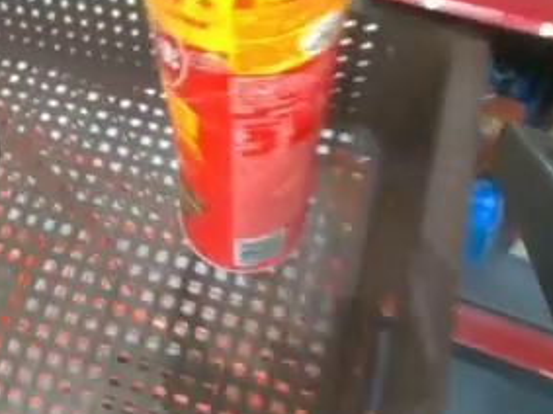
<question>Which is the more faraway one, the surface at x=247, y=96 or the surface at x=227, y=276?
A: the surface at x=247, y=96
B: the surface at x=227, y=276</question>
<answer>B</answer>
<question>Which one's nearer, the surface at x=194, y=293 or the surface at x=221, y=104?
A: the surface at x=221, y=104
B: the surface at x=194, y=293</question>
<answer>A</answer>
<question>What is the distance between the camera and the surface at x=231, y=385?
A: 52.7 centimetres
B: 30.0 centimetres</question>
<answer>B</answer>
<question>Which of the surface at x=198, y=284 and the surface at x=122, y=90 is at the front, depth-wise?
A: the surface at x=198, y=284
B: the surface at x=122, y=90</question>
<answer>A</answer>
<question>Work out how far the surface at x=194, y=293 is from the surface at x=198, y=284.</question>
<answer>0.6 centimetres</answer>
<question>Distance, the surface at x=231, y=385 to the surface at x=227, y=276?
A: 7.8 centimetres
B: 5.4 centimetres</question>
<answer>B</answer>
